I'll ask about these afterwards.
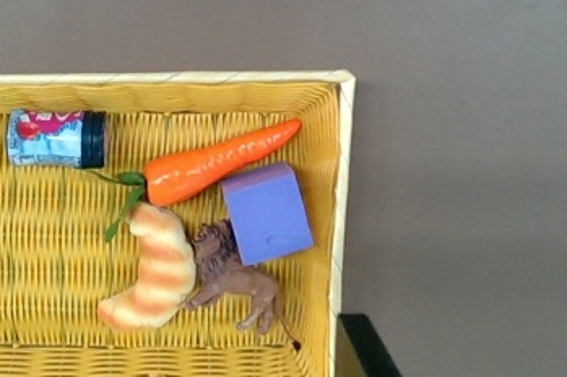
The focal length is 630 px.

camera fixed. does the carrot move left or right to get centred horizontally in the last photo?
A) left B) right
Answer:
B
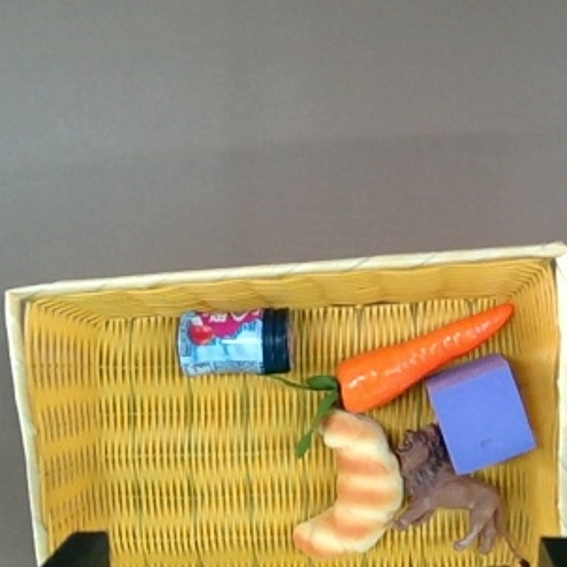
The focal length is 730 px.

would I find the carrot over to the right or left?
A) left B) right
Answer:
B
